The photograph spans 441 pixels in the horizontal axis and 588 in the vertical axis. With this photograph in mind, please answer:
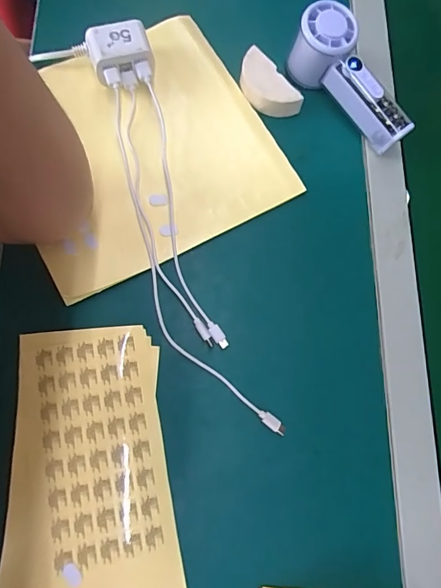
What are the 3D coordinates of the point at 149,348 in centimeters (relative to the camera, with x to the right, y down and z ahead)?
(-6.2, 4.7, 34.2)

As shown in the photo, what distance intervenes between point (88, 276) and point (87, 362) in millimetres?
73

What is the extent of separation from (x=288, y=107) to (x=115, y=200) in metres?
0.199

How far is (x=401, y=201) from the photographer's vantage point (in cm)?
41.2

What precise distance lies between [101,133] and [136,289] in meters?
0.168

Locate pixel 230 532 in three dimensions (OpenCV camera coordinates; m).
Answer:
(0.009, 0.197, 0.323)

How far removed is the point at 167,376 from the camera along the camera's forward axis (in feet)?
1.124

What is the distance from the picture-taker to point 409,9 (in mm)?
602

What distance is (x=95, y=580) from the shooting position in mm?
293

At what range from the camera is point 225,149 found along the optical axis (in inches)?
15.58

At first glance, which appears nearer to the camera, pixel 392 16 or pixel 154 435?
pixel 154 435

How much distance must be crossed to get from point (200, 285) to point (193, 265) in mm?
19

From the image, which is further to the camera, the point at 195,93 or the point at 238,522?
the point at 195,93

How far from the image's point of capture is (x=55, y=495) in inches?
11.92

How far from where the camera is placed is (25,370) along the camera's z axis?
32.4 centimetres

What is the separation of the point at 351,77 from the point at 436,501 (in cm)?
40.5

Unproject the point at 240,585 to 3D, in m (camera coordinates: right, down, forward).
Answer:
(0.016, 0.231, 0.312)

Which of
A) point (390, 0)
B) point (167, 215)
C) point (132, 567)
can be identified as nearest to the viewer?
point (132, 567)

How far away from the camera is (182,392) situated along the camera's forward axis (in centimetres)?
34.0

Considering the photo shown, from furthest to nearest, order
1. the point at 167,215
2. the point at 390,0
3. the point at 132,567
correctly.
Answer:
the point at 390,0 → the point at 167,215 → the point at 132,567

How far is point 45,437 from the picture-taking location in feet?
1.025

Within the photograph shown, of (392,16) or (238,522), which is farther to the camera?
(392,16)

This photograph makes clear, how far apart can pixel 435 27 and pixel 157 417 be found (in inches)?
28.19
